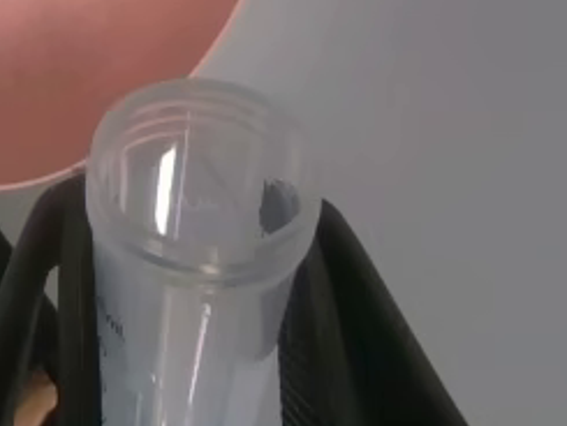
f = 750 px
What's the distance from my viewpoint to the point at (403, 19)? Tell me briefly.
The depth is 33.3cm.
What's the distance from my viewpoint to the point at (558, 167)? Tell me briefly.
The depth is 31.5cm.
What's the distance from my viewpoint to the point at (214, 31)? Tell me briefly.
The depth is 31.0cm.
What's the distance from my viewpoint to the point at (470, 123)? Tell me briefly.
The depth is 33.3cm.
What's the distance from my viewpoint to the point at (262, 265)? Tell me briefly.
The depth is 10.5cm.
